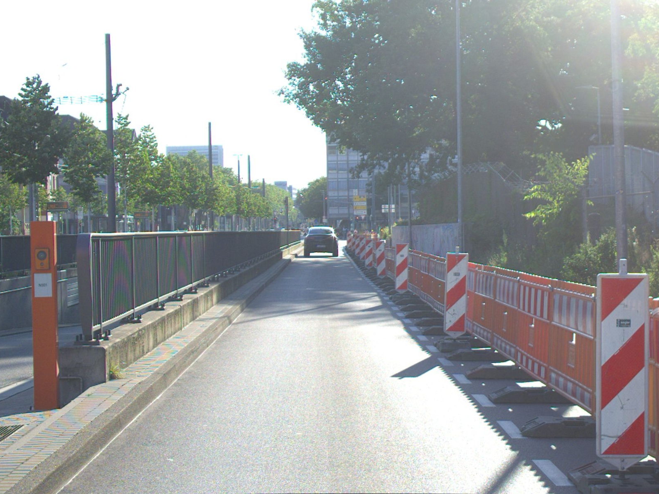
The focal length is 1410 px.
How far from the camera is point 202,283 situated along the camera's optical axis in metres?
23.1

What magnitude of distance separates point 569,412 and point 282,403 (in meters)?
2.51

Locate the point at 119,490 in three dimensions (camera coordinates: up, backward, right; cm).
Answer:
(-143, -837, -124)

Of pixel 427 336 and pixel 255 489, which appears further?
pixel 427 336

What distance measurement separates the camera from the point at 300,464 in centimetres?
932

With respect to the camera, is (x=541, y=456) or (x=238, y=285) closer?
(x=541, y=456)

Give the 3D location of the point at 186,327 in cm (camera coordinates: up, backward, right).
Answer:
(-105, -1860, -188)

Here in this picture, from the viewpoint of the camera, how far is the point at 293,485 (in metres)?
8.49

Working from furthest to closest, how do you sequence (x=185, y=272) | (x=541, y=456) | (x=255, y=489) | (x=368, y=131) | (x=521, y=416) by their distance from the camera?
1. (x=368, y=131)
2. (x=185, y=272)
3. (x=521, y=416)
4. (x=541, y=456)
5. (x=255, y=489)

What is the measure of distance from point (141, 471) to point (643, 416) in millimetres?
3178

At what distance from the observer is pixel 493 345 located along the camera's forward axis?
1915 cm

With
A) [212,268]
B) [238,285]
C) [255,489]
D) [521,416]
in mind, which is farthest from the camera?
[238,285]

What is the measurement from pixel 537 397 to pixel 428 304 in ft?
50.4

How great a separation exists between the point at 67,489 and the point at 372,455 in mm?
2299

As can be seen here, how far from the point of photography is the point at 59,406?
12136 millimetres

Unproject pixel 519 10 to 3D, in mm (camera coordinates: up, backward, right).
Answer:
(11788, -70580, 9518)

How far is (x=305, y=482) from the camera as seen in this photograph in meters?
8.64

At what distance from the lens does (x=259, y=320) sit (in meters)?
24.2

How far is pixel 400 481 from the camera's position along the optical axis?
8.79 metres

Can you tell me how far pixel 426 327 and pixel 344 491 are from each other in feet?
47.4

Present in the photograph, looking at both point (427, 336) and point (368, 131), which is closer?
point (427, 336)

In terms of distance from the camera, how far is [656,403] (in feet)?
26.3

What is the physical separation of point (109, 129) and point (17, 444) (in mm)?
46013
